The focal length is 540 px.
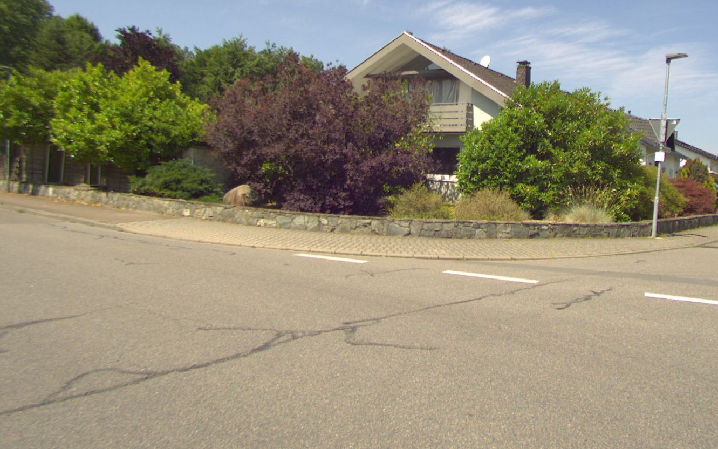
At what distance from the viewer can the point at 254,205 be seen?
16.5 metres

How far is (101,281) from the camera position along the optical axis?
272 inches

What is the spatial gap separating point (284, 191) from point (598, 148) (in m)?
10.1

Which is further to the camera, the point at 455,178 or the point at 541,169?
the point at 455,178

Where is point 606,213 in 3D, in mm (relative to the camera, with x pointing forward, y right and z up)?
(15249, 7310, 279)

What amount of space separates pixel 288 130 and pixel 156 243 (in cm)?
456

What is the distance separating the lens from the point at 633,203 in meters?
16.4

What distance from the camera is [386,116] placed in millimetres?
14791

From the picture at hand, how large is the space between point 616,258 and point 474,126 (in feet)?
39.9

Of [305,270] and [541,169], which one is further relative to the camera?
[541,169]

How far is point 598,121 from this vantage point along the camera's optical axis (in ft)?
55.4

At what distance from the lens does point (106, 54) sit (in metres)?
44.5

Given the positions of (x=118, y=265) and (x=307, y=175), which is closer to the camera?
(x=118, y=265)

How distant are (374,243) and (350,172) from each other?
2.97 meters

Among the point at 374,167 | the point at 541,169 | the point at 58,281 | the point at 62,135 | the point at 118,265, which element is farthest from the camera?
the point at 62,135

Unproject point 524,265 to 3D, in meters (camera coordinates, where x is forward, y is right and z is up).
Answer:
(9.07, 2.86, -0.69)

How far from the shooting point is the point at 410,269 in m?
8.39

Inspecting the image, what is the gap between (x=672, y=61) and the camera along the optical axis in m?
14.1

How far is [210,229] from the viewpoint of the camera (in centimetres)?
1293

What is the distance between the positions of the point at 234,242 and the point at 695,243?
11.9 metres

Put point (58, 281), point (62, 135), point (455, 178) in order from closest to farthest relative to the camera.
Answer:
point (58, 281) < point (62, 135) < point (455, 178)

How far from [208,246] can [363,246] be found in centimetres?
298

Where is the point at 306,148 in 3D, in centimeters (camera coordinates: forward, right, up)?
(1351, -130, 185)
